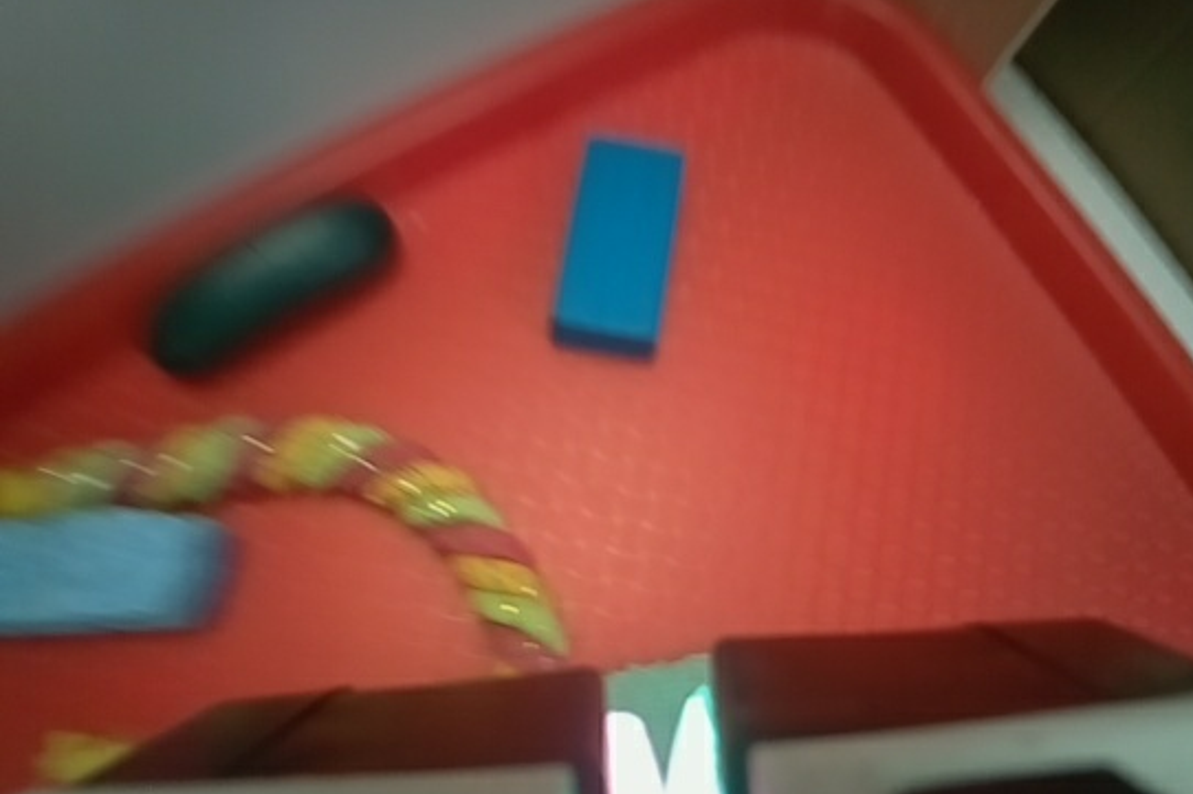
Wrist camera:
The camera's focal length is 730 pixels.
Estimate the small blue block @ (608, 311)'s real width, not how big it looks in the image. (Unit: cm) Leave out the unit.
2.9
The small blue block @ (608, 311) to the red tray @ (916, 412), how far? (Unit: cm) Leave out the unit.
9.9
Report the depth value at the red tray @ (916, 412). (Unit: cm) Leave out the unit.
22.3
